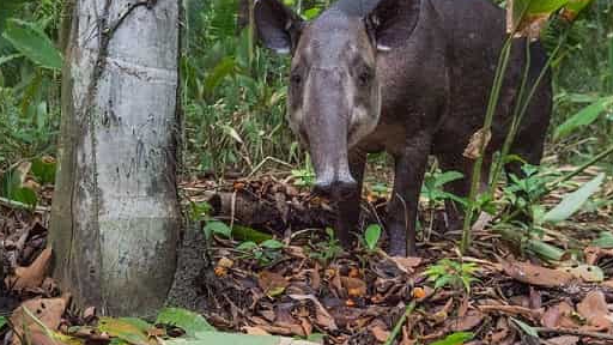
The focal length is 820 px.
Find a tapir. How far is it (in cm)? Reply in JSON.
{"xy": [404, 89], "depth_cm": 301.2}
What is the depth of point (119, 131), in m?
1.991
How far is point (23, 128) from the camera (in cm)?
337.0
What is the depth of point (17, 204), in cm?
238.4
